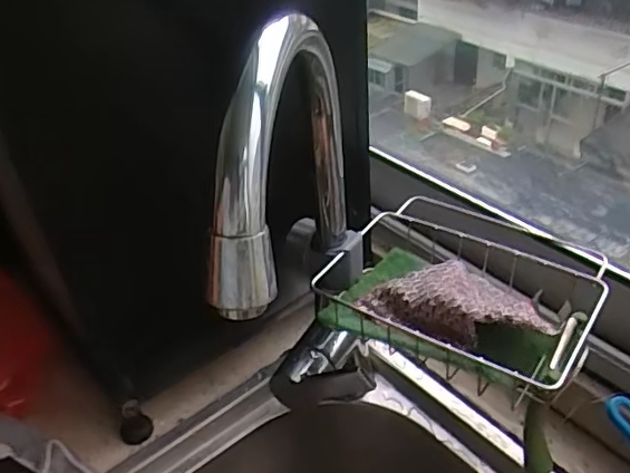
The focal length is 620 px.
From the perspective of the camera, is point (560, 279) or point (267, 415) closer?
point (560, 279)

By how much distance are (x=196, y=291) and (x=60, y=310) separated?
0.434ft

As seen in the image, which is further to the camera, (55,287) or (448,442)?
(55,287)

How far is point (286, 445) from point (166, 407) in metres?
0.230

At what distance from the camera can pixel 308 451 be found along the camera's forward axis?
29.18 inches

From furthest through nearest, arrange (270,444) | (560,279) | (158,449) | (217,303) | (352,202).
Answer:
(270,444)
(352,202)
(158,449)
(560,279)
(217,303)

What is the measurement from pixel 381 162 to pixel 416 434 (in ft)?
1.052

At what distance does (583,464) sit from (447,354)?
7.83 inches

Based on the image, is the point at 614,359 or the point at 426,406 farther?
the point at 426,406

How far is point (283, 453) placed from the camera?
743 millimetres

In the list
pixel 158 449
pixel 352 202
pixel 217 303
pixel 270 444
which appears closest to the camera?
pixel 217 303

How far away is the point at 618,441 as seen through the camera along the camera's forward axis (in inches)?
19.40

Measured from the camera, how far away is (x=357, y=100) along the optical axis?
1.768ft

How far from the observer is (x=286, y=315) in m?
0.610

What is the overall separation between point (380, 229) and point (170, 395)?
259 millimetres

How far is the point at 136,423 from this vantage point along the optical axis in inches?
21.11

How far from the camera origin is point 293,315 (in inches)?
24.26

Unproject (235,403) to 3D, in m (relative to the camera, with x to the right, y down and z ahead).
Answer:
(-0.071, 0.149, 0.557)

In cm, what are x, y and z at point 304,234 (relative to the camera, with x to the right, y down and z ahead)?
(-0.8, -0.1, 49.2)

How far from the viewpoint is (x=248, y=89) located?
0.900ft

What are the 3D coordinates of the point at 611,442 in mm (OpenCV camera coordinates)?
(236, 164, 495)

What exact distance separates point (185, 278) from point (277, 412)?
6.85 inches

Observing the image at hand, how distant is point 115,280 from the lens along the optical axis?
25.38 inches
